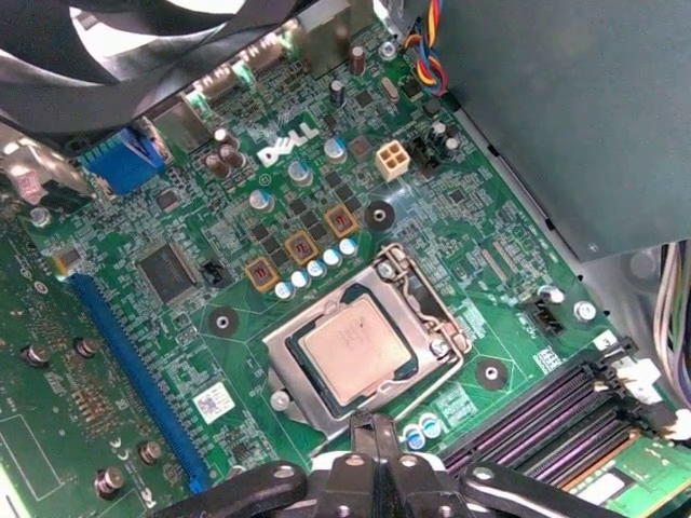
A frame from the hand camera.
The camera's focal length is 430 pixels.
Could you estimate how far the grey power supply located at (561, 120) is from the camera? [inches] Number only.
5.4
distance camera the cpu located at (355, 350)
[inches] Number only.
6.4
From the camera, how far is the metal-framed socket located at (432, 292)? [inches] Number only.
6.6
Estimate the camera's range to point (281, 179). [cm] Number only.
17.7
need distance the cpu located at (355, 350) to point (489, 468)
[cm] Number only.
7.2
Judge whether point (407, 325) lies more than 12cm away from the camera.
yep
